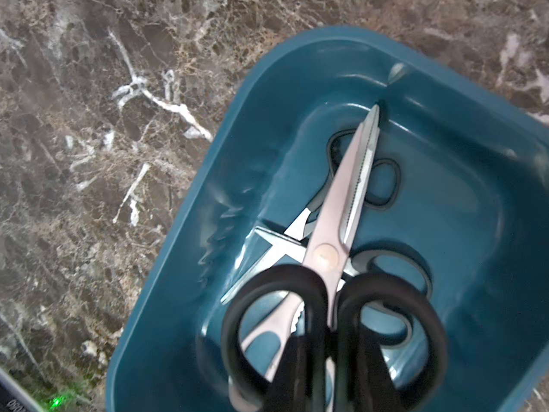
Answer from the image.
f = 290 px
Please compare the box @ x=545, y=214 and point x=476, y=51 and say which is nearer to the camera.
The box @ x=545, y=214.

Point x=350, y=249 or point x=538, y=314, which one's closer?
Point x=538, y=314.

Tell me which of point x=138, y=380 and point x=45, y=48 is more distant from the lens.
Point x=45, y=48.

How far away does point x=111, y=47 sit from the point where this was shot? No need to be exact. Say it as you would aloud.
Two hundred thirty-nine millimetres.

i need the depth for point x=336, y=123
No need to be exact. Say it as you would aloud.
One hundred seventy-six millimetres.

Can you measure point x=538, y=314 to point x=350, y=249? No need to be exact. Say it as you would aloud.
Ninety-eight millimetres.

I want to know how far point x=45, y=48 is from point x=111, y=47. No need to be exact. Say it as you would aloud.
Sixty-six millimetres.

